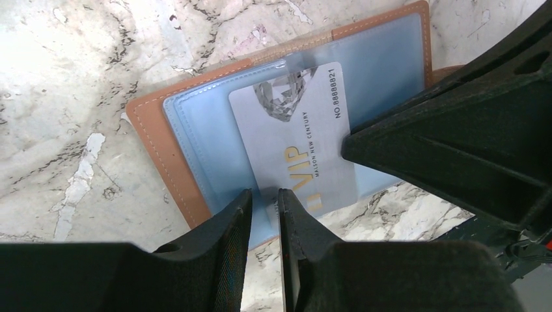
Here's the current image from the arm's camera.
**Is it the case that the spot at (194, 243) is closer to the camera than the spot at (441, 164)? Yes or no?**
yes

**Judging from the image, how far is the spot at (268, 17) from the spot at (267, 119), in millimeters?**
It comes to 47 mm.

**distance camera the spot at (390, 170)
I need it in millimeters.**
138 mm from the camera.

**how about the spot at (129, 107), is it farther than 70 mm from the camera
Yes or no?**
yes

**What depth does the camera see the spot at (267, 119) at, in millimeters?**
It's about 136 mm away.

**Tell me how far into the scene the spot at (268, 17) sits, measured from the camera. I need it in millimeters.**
That's 130 mm.

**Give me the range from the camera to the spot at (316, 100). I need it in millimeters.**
The spot at (316, 100) sits about 138 mm away.

